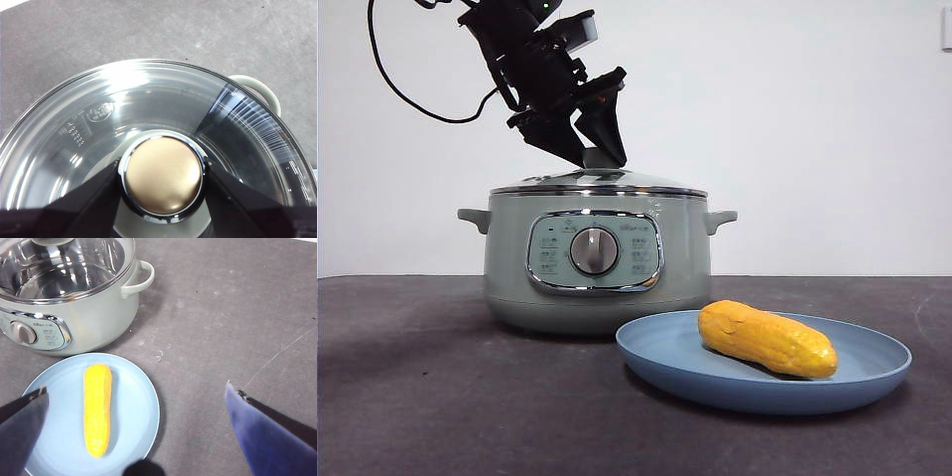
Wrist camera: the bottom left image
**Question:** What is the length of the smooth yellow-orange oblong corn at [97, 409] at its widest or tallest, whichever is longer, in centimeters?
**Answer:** approx. 12.9 centimetres

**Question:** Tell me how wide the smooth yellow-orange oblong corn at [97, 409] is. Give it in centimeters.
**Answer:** approx. 3.5 centimetres

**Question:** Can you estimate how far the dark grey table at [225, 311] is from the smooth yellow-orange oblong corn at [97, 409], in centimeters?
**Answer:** approx. 31.4 centimetres

